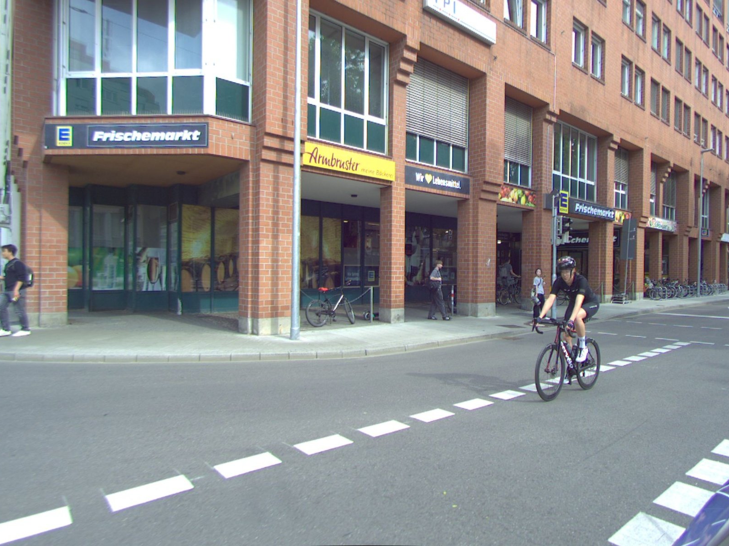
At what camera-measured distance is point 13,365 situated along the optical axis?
23.2 ft

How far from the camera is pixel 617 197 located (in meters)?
20.8

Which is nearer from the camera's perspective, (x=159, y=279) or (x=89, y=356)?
(x=89, y=356)

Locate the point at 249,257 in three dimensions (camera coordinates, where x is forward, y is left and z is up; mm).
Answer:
(9652, 2442, 321)

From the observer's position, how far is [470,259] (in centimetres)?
1445

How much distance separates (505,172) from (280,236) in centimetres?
960

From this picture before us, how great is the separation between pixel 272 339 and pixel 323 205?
7.28m

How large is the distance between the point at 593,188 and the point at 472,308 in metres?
10.3

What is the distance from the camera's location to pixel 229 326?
10764 mm

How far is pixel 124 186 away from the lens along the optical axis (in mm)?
13163

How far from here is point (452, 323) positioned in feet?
40.3

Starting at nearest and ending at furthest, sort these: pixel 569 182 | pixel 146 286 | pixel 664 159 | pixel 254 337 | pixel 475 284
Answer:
1. pixel 254 337
2. pixel 146 286
3. pixel 475 284
4. pixel 569 182
5. pixel 664 159

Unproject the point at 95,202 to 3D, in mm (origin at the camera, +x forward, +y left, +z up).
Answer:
(12858, 7615, 1931)

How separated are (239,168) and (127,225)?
5.43 m

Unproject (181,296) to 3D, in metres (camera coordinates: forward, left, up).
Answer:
(12.54, 5.04, -0.62)

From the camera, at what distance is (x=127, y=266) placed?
43.9 ft

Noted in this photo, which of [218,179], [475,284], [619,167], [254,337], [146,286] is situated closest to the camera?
[254,337]

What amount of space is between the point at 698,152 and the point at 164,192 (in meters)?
30.5

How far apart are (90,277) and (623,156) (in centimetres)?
2350

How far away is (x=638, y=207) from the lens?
22.7m

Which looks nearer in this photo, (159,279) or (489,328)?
(489,328)

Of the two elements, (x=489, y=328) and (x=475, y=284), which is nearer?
(x=489, y=328)

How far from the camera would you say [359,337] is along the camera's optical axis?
9706 millimetres
